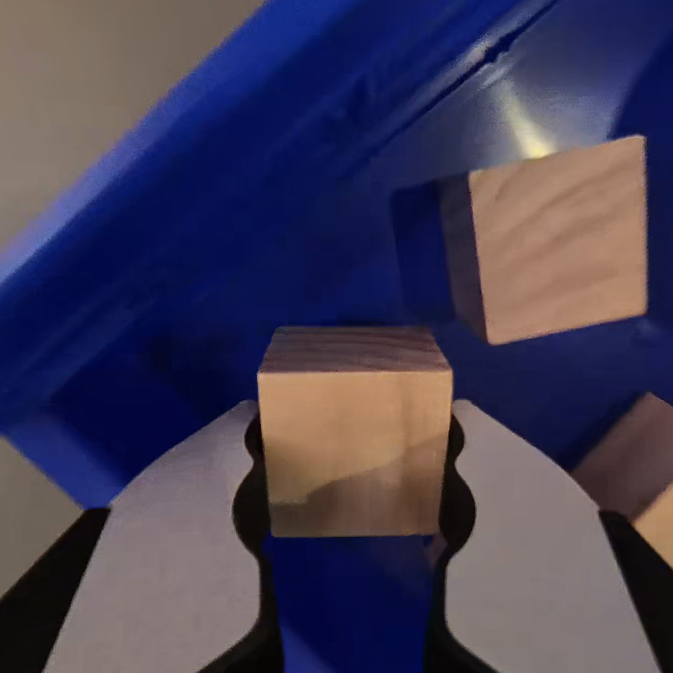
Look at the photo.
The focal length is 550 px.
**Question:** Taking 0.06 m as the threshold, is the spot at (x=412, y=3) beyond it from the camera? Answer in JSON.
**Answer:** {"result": true}

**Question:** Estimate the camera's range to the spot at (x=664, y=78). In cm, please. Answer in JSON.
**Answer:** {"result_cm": 16.4}

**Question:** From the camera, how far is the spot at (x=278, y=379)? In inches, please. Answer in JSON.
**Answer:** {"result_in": 4.3}

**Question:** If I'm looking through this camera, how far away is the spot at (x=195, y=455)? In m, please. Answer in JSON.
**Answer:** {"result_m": 0.103}

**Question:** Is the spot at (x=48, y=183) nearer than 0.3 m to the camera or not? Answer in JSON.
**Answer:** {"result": true}

